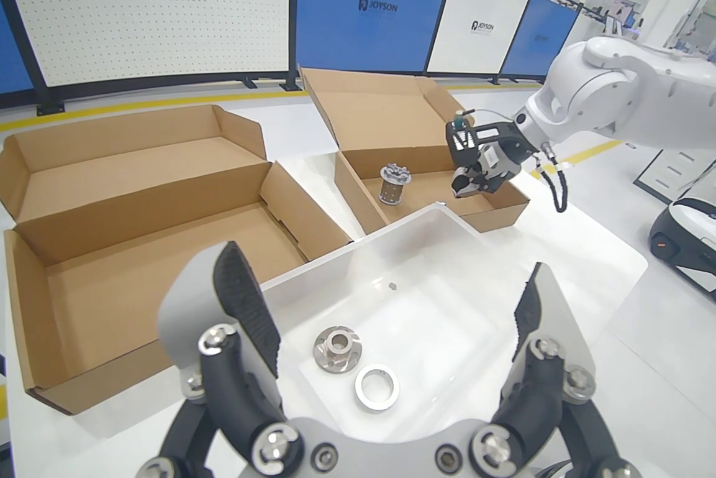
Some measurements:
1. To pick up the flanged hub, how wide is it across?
about 6 centimeters
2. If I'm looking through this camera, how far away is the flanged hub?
about 36 centimeters
